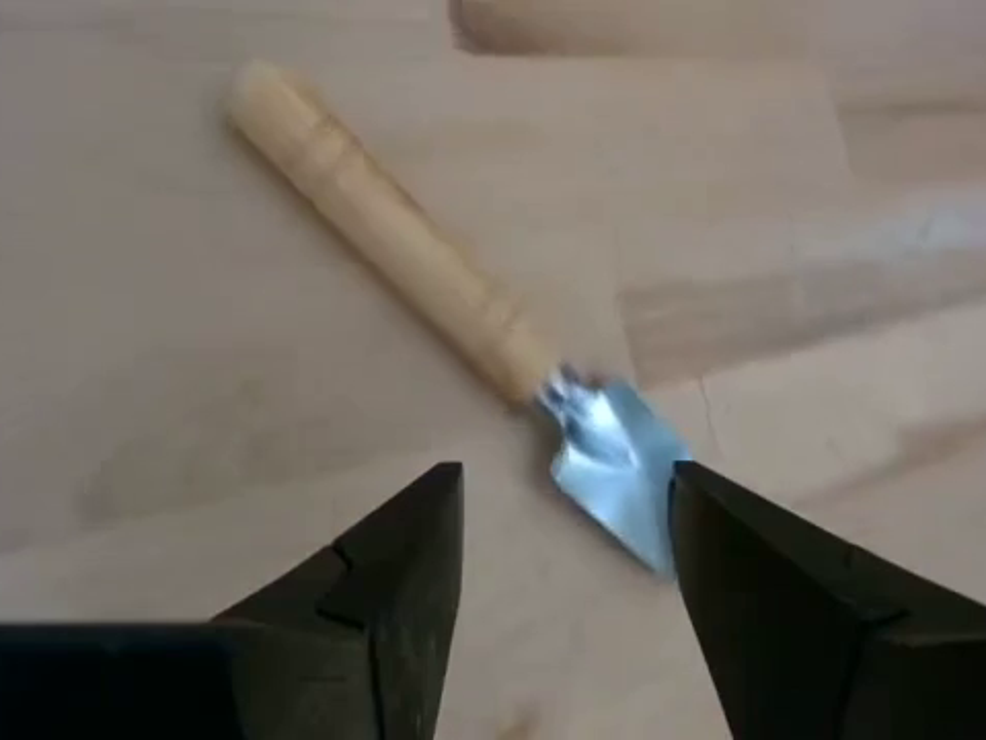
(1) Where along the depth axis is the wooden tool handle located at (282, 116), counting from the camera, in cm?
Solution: 14.3 cm
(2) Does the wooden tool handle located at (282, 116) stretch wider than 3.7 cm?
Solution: no
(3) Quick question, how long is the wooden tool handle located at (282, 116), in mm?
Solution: 97 mm
